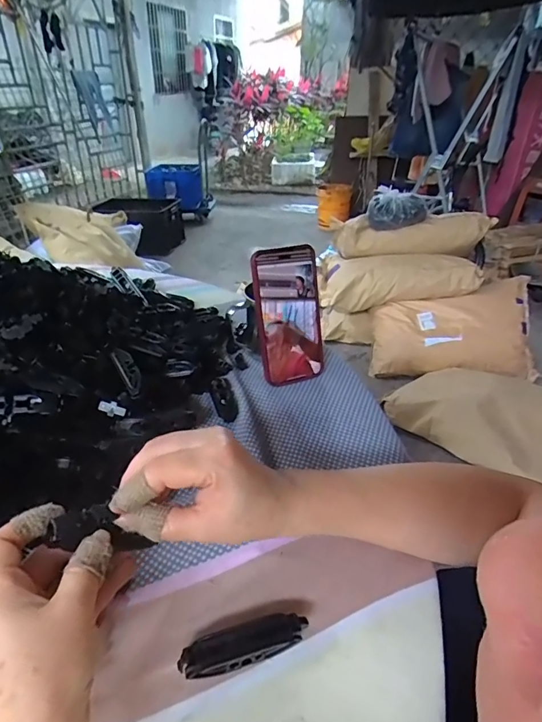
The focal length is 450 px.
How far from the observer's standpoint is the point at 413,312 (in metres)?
2.019

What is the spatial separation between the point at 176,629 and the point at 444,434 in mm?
1438

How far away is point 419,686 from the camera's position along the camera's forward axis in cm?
27.6

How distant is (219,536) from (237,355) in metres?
0.340

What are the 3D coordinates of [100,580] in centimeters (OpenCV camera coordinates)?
(-9.7, 12.4, 25.2)

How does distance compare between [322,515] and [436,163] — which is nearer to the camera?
[322,515]

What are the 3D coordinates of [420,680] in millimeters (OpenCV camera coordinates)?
(93, 200, 279)

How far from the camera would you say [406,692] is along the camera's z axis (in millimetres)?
272

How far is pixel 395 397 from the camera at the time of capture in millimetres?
1659

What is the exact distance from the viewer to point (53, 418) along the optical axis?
0.386 m

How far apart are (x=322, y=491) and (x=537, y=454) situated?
1446mm

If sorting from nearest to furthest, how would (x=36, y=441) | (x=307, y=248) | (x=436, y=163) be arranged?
(x=36, y=441), (x=307, y=248), (x=436, y=163)

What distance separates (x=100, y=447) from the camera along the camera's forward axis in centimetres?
41.3

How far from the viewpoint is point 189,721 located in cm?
25.8

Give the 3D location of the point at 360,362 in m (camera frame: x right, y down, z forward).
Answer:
(0.442, 0.010, 2.196)

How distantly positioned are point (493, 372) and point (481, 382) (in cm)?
21.8

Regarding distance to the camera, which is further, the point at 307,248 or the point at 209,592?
the point at 307,248

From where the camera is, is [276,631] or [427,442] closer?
[276,631]

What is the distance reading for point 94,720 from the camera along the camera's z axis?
0.852ft

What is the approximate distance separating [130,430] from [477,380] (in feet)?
5.348

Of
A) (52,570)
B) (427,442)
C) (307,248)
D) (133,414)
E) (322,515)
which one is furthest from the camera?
(427,442)

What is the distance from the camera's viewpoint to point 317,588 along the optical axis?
32.3cm

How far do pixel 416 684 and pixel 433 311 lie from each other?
187.3cm
